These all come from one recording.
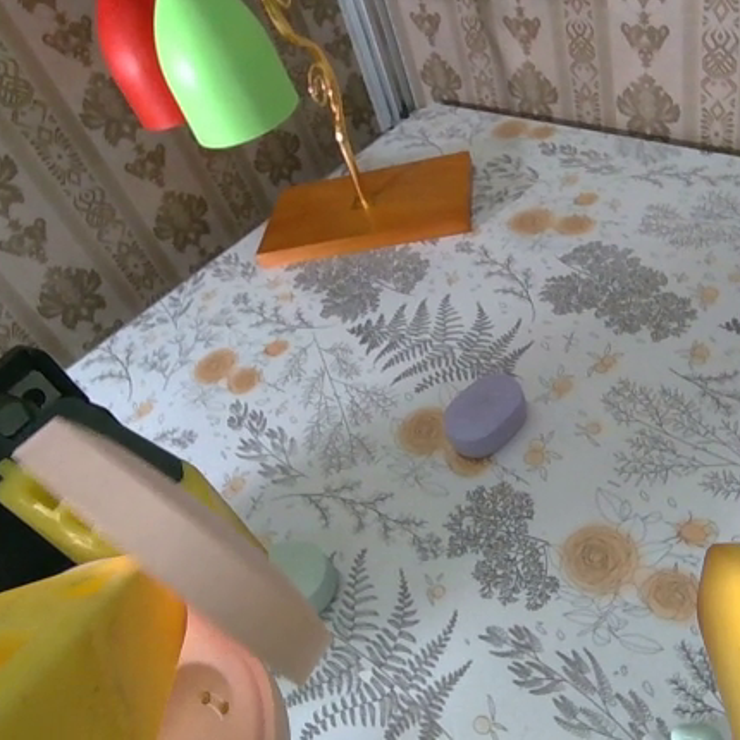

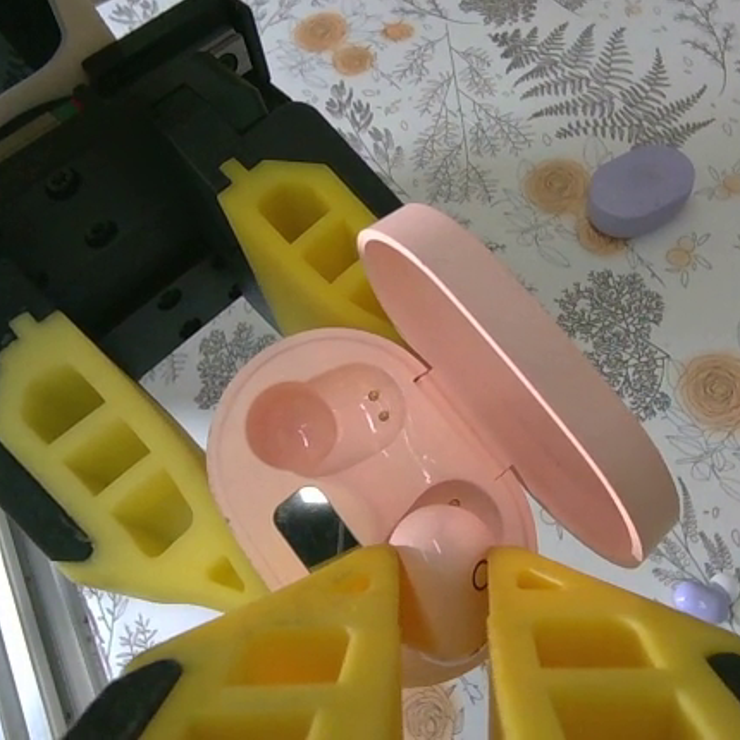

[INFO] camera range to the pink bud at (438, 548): 0.09 metres.
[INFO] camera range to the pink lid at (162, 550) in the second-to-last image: 0.08 metres.
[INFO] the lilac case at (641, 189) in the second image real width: 0.06 metres.
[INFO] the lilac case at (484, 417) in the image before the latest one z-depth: 0.43 metres.
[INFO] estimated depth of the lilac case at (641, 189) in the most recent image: 0.35 metres.
